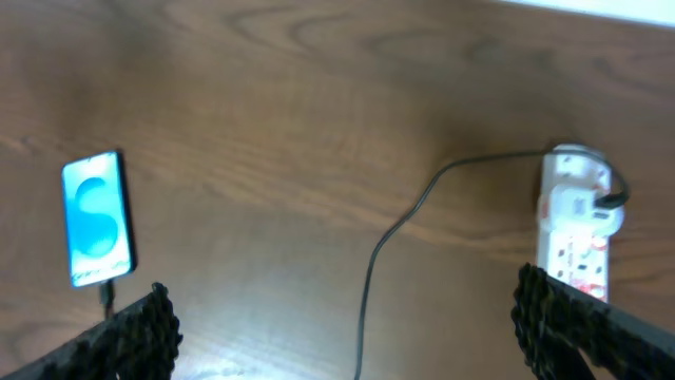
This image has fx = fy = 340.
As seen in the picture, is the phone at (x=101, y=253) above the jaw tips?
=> yes
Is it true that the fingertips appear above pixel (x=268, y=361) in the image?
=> yes
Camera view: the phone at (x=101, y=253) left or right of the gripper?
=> left
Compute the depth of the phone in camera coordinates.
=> 40.3 centimeters
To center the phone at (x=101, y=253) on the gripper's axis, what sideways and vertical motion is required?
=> 27.8 centimeters to the left, 16.7 centimeters down
